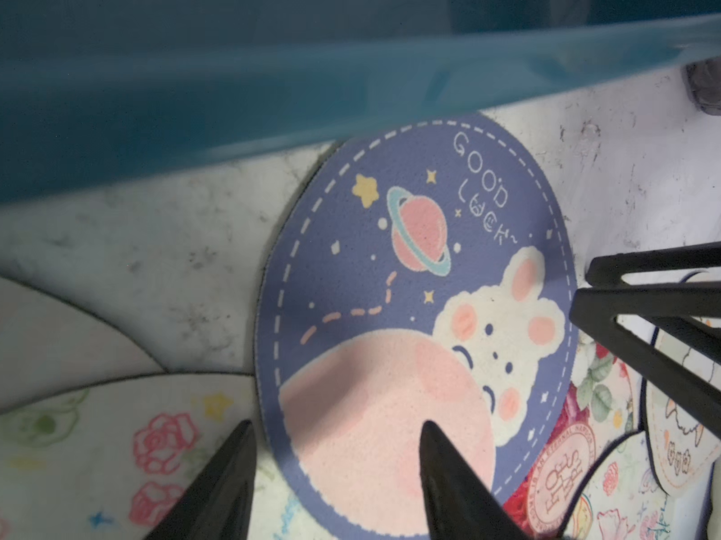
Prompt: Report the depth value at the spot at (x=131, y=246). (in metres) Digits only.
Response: 0.080

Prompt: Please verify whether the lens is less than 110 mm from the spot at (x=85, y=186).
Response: yes

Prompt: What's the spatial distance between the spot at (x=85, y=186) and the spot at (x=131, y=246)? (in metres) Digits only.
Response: 0.017

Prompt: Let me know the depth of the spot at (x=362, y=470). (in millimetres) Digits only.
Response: 121

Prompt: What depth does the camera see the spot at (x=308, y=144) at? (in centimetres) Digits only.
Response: 9.8

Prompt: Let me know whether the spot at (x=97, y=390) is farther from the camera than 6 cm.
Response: yes

